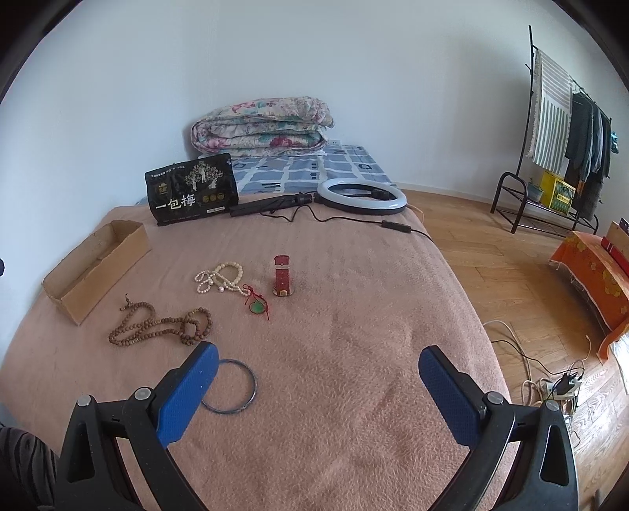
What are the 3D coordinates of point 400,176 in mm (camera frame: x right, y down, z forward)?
(633, -730, 1643)

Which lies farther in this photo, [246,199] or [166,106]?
[166,106]

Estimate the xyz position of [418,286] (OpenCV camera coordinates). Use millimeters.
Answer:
(166, 22, 366)

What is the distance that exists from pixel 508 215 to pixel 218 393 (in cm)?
215.3

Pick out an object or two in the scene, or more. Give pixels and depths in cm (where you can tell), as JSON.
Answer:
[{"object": "blue bangle", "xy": [236, 387]}, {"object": "bed", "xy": [354, 373], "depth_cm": 25.2}]

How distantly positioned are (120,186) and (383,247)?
92.1 centimetres

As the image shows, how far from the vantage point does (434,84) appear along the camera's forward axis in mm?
1162

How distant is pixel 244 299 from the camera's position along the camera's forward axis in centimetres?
34.1

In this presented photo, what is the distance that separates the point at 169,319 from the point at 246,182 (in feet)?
2.123

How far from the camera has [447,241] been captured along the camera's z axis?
113.2cm

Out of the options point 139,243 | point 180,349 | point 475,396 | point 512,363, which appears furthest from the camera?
point 512,363

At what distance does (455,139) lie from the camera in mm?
1398

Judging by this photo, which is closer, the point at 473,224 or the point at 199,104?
the point at 199,104

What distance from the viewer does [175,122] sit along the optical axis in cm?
89.3

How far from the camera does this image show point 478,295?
0.816 m

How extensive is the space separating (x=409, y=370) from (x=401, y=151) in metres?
1.690

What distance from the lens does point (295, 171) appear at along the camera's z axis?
91.5 cm

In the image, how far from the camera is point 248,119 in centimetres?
99.5
